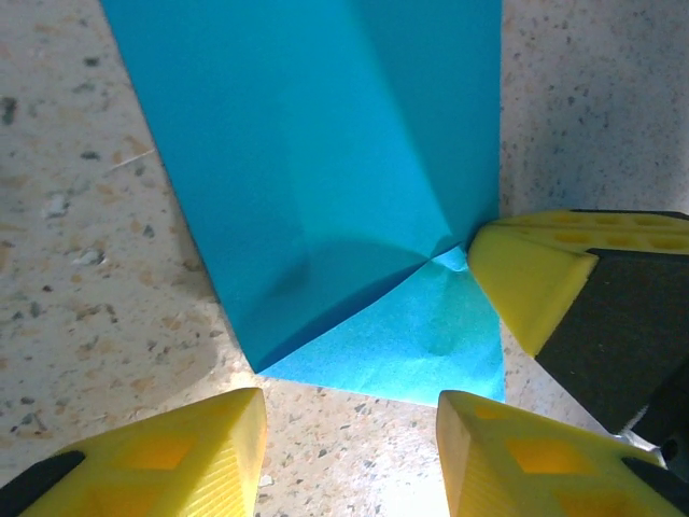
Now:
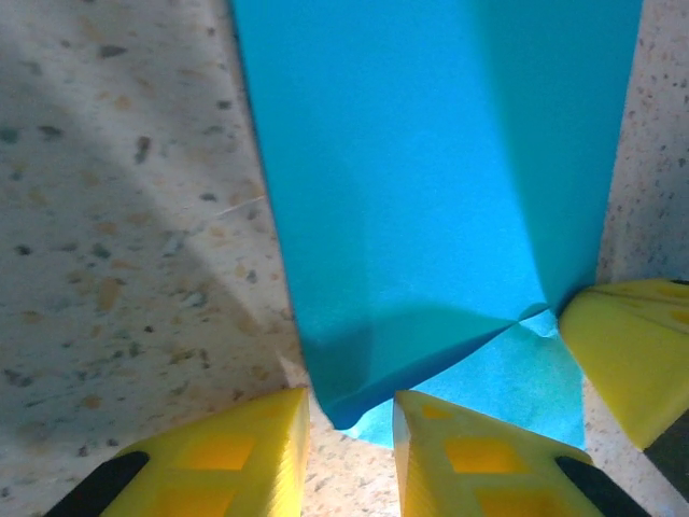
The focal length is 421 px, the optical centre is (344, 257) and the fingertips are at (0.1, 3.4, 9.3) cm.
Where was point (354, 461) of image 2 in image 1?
[281, 399]
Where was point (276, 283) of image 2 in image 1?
[174, 236]
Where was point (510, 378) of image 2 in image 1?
[428, 311]
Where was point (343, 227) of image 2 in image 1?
[238, 177]
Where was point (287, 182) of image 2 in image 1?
[172, 136]
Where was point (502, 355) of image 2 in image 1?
[419, 292]
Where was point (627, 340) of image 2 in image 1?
[519, 265]
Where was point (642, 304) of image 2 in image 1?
[531, 230]
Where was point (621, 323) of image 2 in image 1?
[514, 251]
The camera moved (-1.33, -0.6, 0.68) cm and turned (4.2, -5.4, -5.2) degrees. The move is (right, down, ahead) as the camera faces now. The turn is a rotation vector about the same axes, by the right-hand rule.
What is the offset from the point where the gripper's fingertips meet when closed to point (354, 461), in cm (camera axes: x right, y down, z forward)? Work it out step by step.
Match in image 1: (281, 399)
Lens distortion: small
Corrected for the turn = (281, 399) rotated by (-4.2, 5.4, 5.2) degrees = (306, 428)
Disparity in x = 306 - 354 = -48 px
Pixels from centre = 306 - 344 = -38 px
Depth = (focal length × move right - pixels from centre × move ahead) / disparity = (421 × (-1.33) - (-38) × 0.68) / (-48) = (-559.93 - (-25.84)) / (-48) = -534.09 / (-48) = 11.1 cm
Right of the camera = (x - centre x) × depth / focal length = (354 - 344) × 11.1 / 421 = 0.3 cm
Down from the camera = (y - centre y) × depth / focal length = (461 - 257) × 11.1 / 421 = 5.4 cm
From the fingertips = (right, down, depth) - fingertips = (0.3, 5.4, 11.1) - (0.1, 3.4, 9.3) = (0.2, 2.0, 1.8) cm
Would the fingertips close on that exact spot? no
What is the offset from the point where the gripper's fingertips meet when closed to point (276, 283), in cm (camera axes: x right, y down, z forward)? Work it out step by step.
Match in image 1: (174, 236)
Lens distortion: small
Corrected for the turn = (174, 236) rotated by (-4.2, 5.4, 5.2) degrees = (220, 254)
Disparity in x = 220 - 276 = -56 px
Pixels from centre = 220 - 344 = -124 px
Depth = (focal length × move right - pixels from centre × move ahead) / disparity = (421 × (-1.33) - (-124) × 0.68) / (-56) = (-559.93 - (-84.32)) / (-56) = -475.61 / (-56) = 8.5 cm
Right of the camera = (x - centre x) × depth / focal length = (276 - 344) × 8.5 / 421 = -1.4 cm
Down from the camera = (y - centre y) × depth / focal length = (283 - 257) × 8.5 / 421 = 0.5 cm
From the fingertips = (right, down, depth) - fingertips = (-1.4, 0.5, 8.5) - (0.1, 3.4, 9.3) = (-1.5, -2.9, -0.8) cm
Would the fingertips close on that exact spot? no
